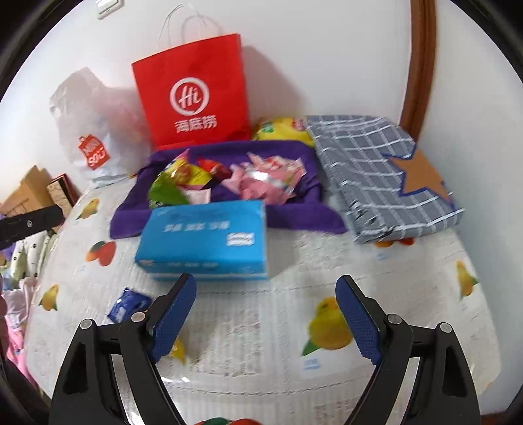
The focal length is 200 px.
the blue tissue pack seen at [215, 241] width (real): 9.0 cm.
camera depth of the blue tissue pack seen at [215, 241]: 20.3 cm.
